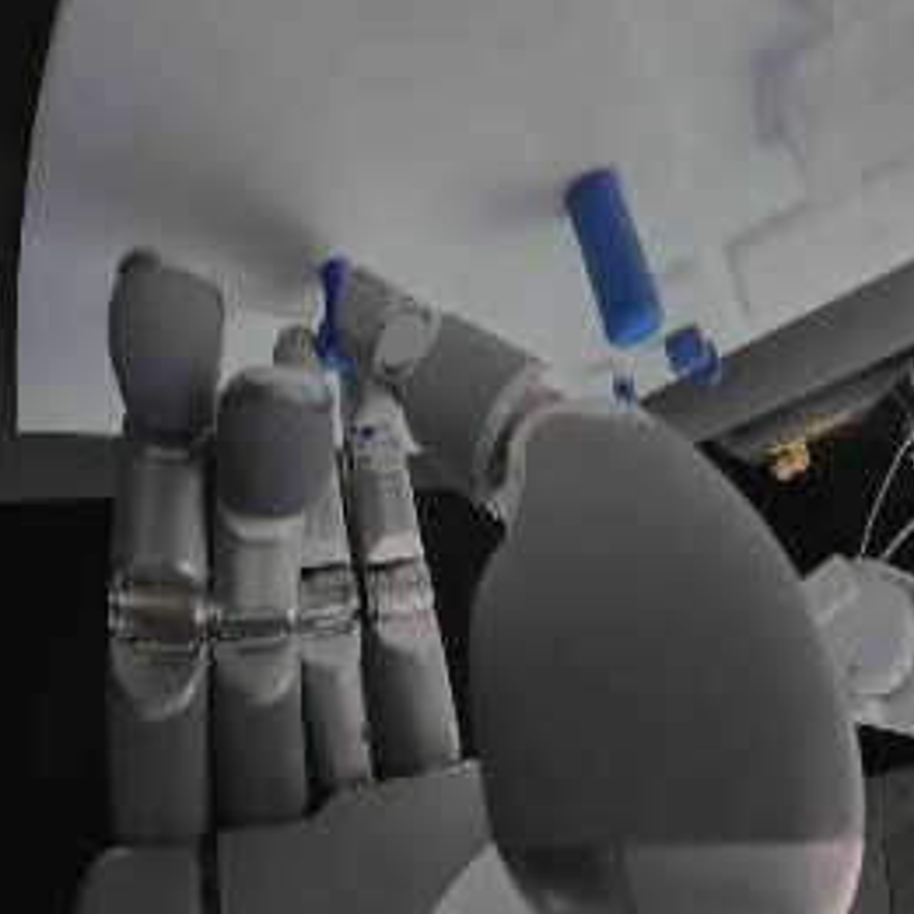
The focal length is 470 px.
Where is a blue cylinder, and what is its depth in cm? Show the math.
Location: (628, 306)
Edge pixels: (587, 172), (640, 339)
Size in the image = √((640 − 587)² + (339 − 172)²) = 175 px
True size ≈ 4.2 cm
Distance from the camera = focal length × true size / size in the image = 470 × 4.2 / 175 = 11.3 cm
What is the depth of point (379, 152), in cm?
10.8
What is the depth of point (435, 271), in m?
0.158
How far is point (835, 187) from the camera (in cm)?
14.3
